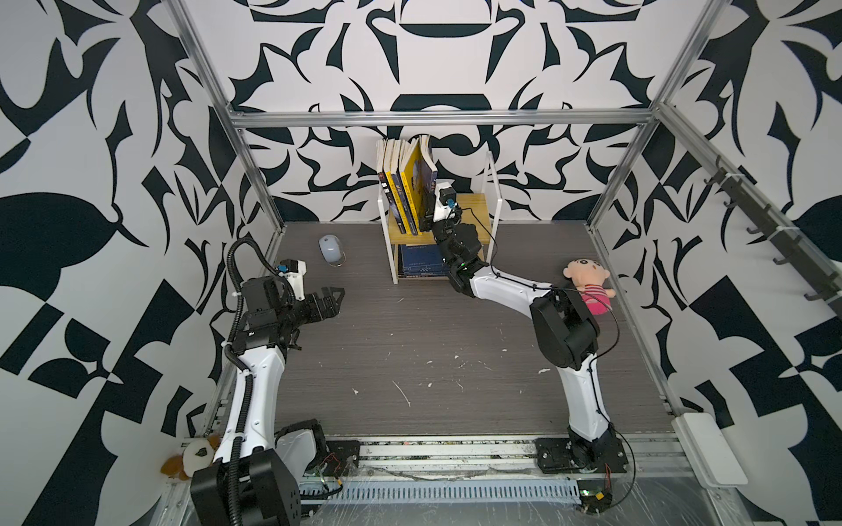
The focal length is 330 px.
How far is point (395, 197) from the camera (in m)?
0.824
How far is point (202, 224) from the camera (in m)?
0.865
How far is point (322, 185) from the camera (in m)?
1.162
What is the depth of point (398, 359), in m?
0.912
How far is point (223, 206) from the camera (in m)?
0.957
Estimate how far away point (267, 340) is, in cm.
55.5
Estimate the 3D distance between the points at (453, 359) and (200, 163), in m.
0.850
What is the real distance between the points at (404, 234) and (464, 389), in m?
0.439
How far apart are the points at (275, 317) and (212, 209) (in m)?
0.484
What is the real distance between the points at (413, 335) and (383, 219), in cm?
34.8
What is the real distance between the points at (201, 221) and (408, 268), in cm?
56.2
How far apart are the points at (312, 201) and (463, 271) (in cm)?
70.3
